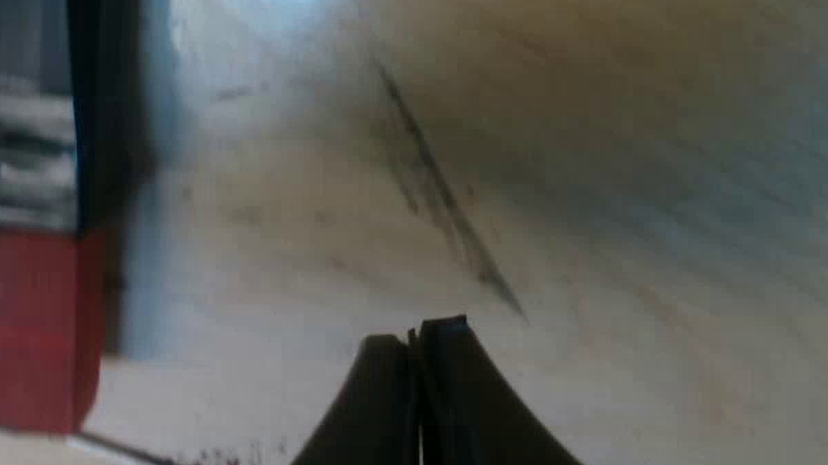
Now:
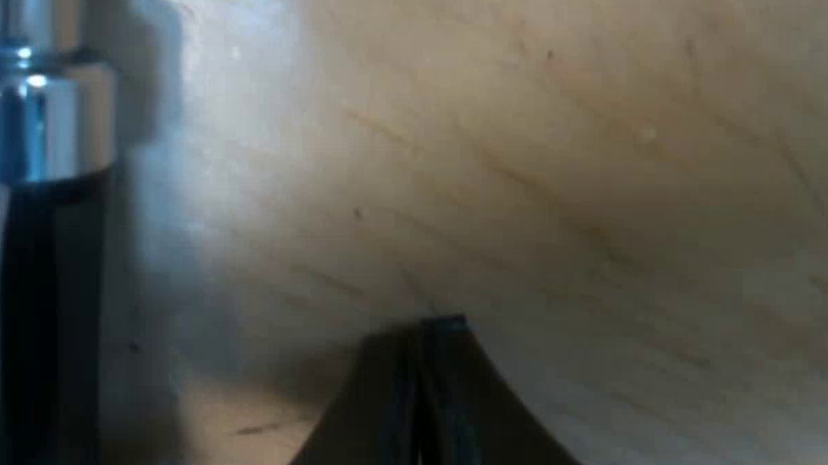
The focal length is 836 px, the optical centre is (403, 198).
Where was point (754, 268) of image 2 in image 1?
out of view
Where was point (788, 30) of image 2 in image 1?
out of view
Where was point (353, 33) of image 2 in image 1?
out of view
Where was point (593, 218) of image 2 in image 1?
out of view
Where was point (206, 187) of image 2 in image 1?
out of view
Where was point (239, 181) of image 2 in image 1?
out of view
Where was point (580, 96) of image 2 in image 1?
out of view
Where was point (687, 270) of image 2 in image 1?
out of view
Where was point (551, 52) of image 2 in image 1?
out of view
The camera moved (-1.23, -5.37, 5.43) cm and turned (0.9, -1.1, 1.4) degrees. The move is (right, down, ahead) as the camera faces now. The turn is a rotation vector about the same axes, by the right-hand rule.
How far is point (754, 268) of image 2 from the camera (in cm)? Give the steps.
Same point in image 1: out of view, so can't triangulate
Estimated depth ≈ 11.0 cm
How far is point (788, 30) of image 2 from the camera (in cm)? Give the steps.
Same point in image 1: out of view, so can't triangulate
Estimated depth ≈ 9.8 cm
